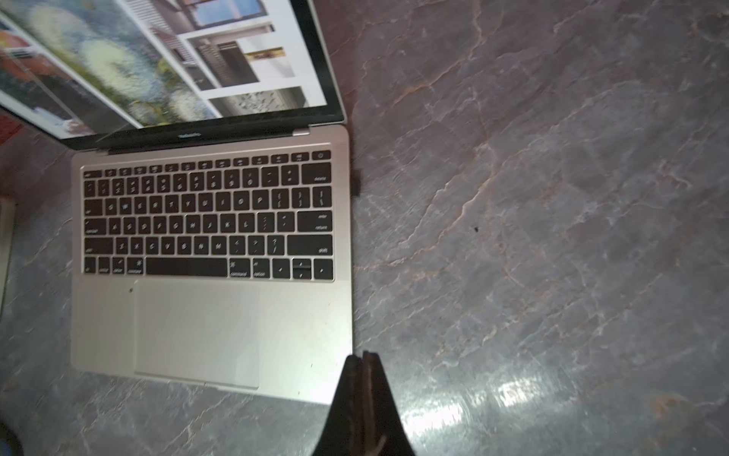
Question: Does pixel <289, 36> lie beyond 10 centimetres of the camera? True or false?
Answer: True.

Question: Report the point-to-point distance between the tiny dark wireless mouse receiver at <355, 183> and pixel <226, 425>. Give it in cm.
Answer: 24.1

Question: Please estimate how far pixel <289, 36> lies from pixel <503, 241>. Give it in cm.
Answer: 19.4

